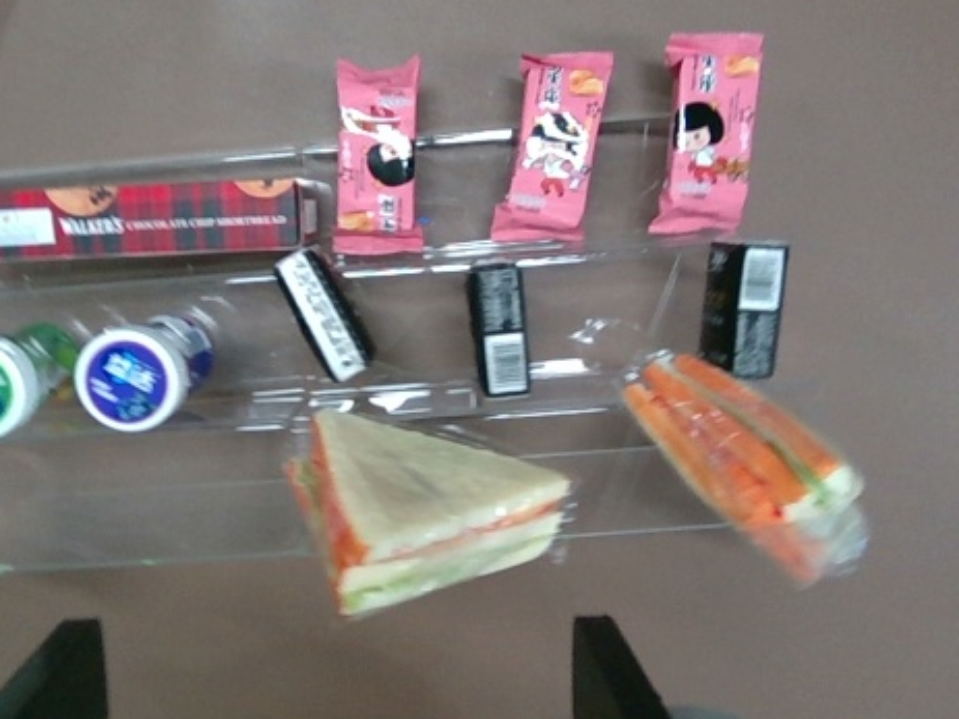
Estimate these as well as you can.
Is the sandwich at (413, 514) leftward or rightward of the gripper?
right
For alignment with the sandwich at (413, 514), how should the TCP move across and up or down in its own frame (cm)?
1.6 cm to the right and 4.5 cm down
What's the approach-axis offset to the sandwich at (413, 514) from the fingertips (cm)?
19.8 cm
